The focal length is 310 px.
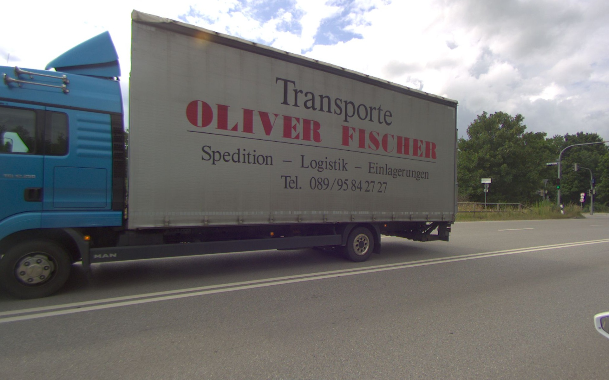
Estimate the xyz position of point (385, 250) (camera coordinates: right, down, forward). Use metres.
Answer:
(1.85, 1.31, 7.35)

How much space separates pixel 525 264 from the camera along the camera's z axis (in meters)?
6.70

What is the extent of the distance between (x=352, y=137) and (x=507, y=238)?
792 centimetres

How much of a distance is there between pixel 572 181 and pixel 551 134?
17931 millimetres

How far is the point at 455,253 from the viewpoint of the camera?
7.87m

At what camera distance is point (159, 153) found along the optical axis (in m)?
4.86

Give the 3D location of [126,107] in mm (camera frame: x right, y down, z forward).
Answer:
(-2700, -1221, 4669)

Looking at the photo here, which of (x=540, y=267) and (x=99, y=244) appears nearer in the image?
(x=99, y=244)

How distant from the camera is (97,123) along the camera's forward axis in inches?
175

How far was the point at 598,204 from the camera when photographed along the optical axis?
166 feet

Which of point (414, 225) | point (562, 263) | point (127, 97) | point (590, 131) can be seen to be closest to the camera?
point (127, 97)

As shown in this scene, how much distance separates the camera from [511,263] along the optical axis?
668cm

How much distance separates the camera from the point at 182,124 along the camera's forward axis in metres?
5.05

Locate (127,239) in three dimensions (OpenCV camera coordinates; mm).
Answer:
(-2664, 676, 4639)

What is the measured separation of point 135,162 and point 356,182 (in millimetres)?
4146

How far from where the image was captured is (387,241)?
7.24 m

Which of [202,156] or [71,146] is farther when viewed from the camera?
[202,156]

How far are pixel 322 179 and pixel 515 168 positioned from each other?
102ft

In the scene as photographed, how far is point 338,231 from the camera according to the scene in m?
6.49

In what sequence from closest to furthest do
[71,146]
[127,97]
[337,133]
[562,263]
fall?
[71,146]
[127,97]
[337,133]
[562,263]

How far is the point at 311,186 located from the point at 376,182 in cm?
177

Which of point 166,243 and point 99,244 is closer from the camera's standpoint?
point 99,244

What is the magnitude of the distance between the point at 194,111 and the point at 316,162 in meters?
2.40
